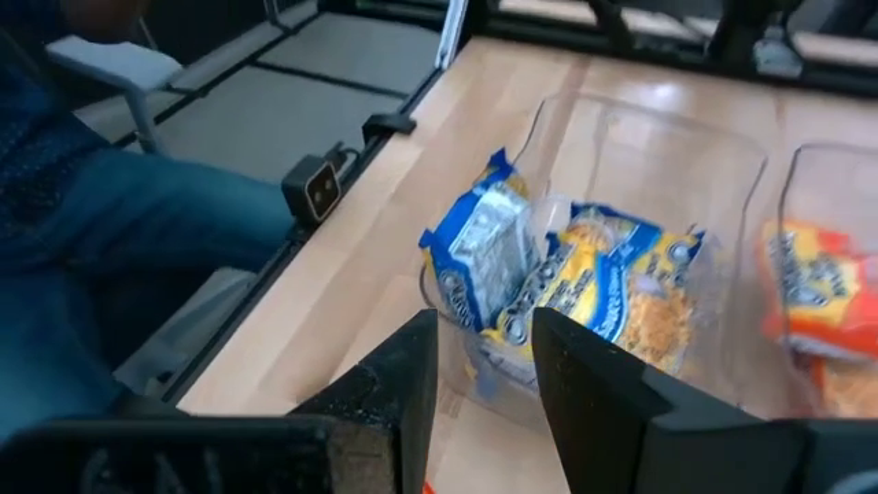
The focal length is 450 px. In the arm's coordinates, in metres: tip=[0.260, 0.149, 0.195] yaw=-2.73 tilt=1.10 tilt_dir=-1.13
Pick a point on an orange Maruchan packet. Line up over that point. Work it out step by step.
Orange Maruchan packet: pixel (821, 281)
Spot straight below the gripper: below the picture
Offset right in the picture: about 0.237 m
Offset up in the picture: about 0.123 m
Picture right, in the arm's axes = (cos(yaw), sin(yaw)) = (cos(-2.73), sin(-2.73)) = (-0.916, -0.400)
Picture up, in the arm's axes = (-sin(yaw), cos(yaw)) = (0.400, -0.916)
Move = offset right * picture right + offset up * picture up = 0.237 * (-0.916, -0.400) + 0.123 * (0.400, -0.916) = (-0.168, -0.207) m
Target = tip + move = (0.260, 0.149) + (-0.168, -0.207) = (0.092, -0.058) m
Distance to move = sqrt((-0.168)^2 + (-0.207)^2) = 0.267 m
Lined up already (within 0.02 m)? 0.267 >= 0.02, so no
